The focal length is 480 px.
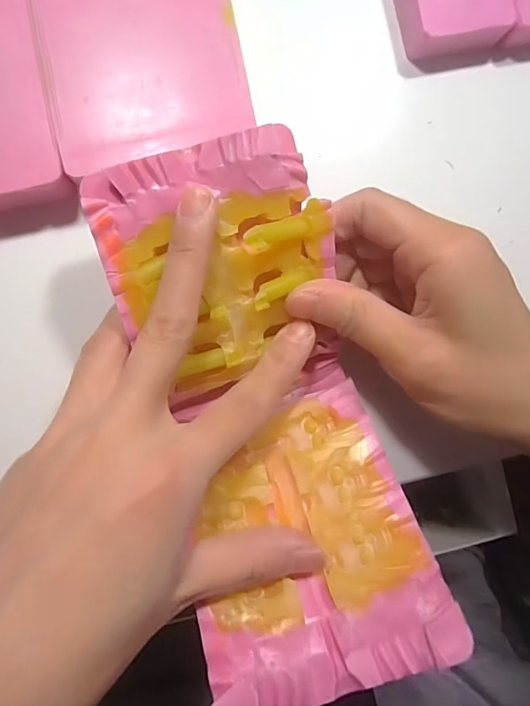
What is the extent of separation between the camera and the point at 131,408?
0.15m

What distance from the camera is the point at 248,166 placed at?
160mm

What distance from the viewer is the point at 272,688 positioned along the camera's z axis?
158mm

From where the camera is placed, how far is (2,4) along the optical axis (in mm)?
169

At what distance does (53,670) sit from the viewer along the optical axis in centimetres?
11.9

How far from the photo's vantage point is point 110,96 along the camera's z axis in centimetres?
17.9

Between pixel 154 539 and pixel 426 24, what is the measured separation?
0.23 metres

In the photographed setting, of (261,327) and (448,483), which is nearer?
(261,327)

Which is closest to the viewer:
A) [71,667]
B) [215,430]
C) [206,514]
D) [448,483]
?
[71,667]

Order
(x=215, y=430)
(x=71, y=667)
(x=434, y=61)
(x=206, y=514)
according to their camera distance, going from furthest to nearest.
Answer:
(x=434, y=61), (x=206, y=514), (x=215, y=430), (x=71, y=667)

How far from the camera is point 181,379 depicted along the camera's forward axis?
187mm

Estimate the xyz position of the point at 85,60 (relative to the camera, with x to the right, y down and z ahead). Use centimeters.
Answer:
(-7.1, -11.6, 17.5)

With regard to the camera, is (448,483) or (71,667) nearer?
(71,667)

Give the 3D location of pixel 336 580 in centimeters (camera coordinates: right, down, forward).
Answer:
(2.3, 7.5, 17.0)

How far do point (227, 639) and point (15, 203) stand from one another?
0.579 ft

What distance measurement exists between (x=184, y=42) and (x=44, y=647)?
207 mm

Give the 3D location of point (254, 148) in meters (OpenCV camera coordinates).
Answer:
(-0.004, -0.072, 0.159)

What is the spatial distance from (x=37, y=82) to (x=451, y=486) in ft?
1.00

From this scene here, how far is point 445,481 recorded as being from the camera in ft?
1.01

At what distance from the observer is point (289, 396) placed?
0.21 m

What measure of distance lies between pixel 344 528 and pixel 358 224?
0.11 m

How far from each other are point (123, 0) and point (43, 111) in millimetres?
56
